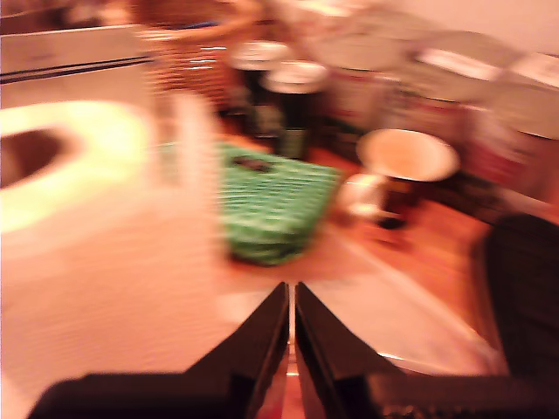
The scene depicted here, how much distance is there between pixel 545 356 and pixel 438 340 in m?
0.078

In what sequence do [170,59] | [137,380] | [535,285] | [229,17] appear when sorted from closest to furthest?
[137,380], [535,285], [170,59], [229,17]

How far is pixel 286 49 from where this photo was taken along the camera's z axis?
19.06 inches

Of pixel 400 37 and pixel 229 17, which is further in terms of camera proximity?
pixel 229 17

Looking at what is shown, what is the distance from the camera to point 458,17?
0.544 meters

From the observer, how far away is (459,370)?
32.3 centimetres

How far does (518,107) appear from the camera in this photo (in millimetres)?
389

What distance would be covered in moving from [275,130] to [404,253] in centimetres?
20.2

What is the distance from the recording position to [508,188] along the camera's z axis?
40.6cm

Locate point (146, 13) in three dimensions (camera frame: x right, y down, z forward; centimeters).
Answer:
(-21.1, -30.1, 60.4)

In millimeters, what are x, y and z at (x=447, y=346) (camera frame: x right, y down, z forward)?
(137, 115, 337)

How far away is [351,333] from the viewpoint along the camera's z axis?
0.095 m

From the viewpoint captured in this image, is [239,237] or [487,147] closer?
[239,237]

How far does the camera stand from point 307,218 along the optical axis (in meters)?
0.368

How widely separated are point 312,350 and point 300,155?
406mm

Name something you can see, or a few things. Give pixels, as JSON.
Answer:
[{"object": "roll", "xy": [78, 218]}]

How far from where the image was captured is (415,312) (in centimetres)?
36.0

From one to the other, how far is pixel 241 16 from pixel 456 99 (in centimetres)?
30.7
